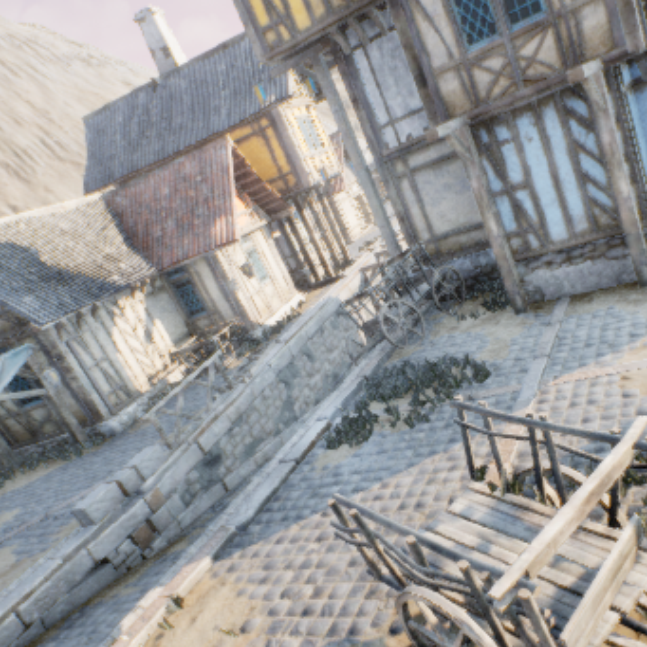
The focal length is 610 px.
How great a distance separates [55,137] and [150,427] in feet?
265

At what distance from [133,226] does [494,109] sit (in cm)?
1464

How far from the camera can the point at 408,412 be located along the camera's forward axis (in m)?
10.4

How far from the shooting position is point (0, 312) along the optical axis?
706 inches

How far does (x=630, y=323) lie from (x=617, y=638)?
7.18m

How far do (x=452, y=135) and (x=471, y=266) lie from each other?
4.68 metres

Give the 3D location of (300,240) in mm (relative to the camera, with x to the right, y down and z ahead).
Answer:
(-749, -3373, 26261)

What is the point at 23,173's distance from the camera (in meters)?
81.7

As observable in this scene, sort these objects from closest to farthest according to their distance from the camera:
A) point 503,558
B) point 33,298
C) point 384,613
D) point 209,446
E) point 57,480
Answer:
1. point 503,558
2. point 384,613
3. point 209,446
4. point 57,480
5. point 33,298

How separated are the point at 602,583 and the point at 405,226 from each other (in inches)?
519

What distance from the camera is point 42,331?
686 inches

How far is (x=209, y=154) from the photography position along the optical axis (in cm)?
2175

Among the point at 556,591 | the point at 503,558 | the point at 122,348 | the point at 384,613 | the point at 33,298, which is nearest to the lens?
the point at 556,591

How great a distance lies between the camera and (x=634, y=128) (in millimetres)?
10882

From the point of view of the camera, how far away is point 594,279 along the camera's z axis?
11879 millimetres

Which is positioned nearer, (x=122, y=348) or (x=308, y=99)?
(x=122, y=348)

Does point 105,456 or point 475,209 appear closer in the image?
point 475,209

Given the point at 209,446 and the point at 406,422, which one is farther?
the point at 209,446

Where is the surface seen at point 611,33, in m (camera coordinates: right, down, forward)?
(4.87, -4.84, 10.00)

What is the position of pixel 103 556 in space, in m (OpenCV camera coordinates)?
(-3.84, 4.21, 11.24)

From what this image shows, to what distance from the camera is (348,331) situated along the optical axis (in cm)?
2328

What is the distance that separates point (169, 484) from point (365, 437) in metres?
4.93

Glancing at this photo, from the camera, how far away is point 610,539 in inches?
174
